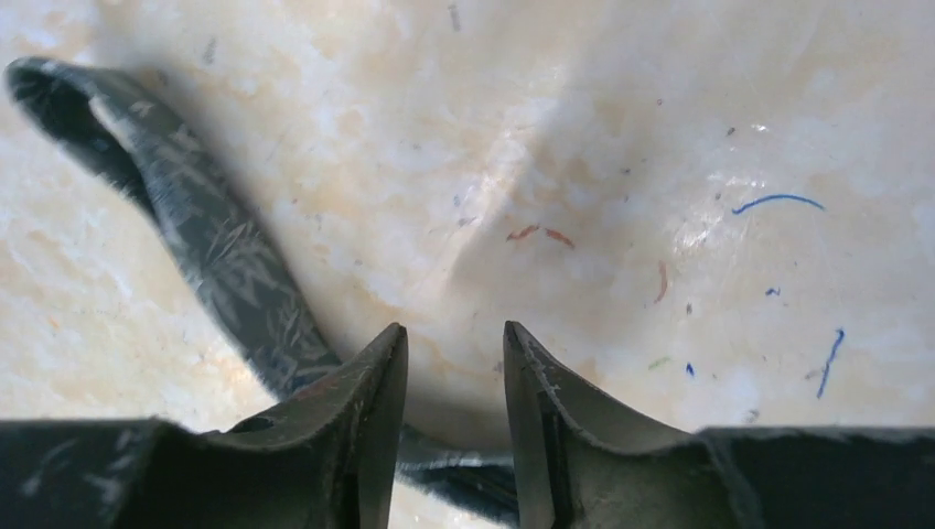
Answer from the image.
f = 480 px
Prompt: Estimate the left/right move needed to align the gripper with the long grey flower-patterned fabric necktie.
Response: left by 102 millimeters

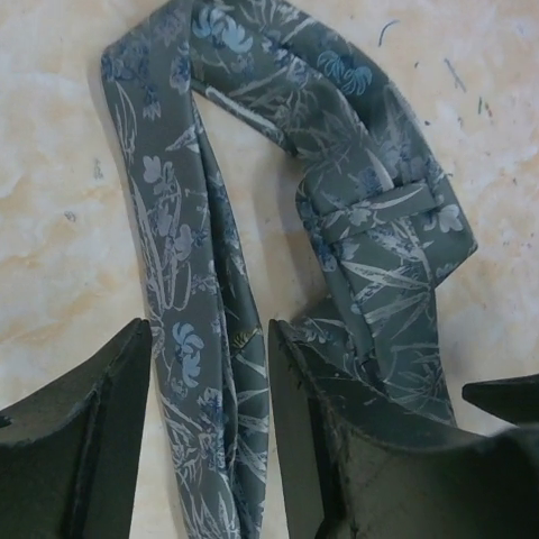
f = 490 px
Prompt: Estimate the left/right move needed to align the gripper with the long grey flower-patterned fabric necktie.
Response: right by 16 millimeters

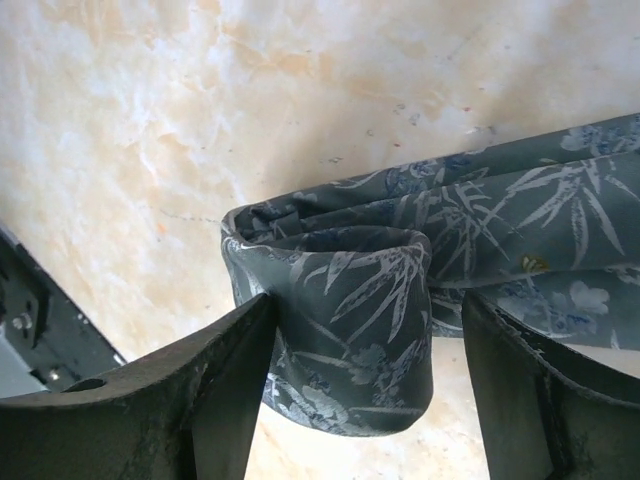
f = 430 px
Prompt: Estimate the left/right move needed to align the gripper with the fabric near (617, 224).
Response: right by 71 millimeters

